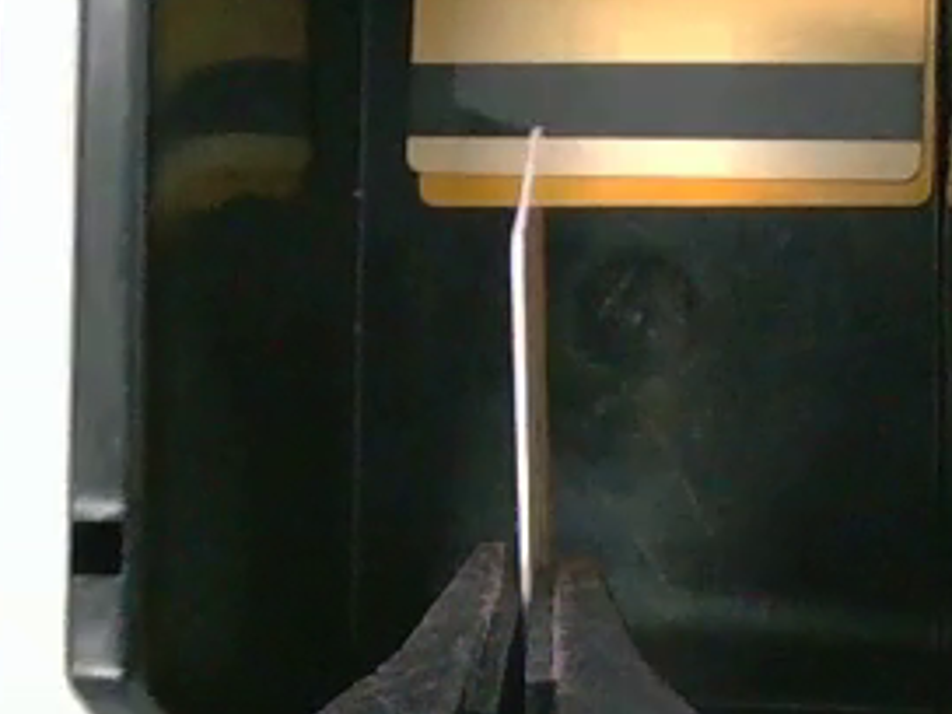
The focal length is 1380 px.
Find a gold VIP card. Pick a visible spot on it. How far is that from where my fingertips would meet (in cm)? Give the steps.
Where the fingertips would meet: pixel (561, 569), depth ≈ 14.9 cm
Gold VIP card: pixel (708, 29), depth ≈ 21.7 cm
Forward = object depth − fingertip depth = 21.7 − 14.9 = 6.8 cm
Right of the fingertips ≈ 2.2 cm
Down from the fingertips ≈ -7.7 cm
Total distance = √(forward² + right² + down²) = √(6.8² + 2.2² + (-7.7)²) = 10.5 cm
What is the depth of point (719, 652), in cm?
22.6
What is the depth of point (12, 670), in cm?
16.5
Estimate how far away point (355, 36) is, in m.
0.23
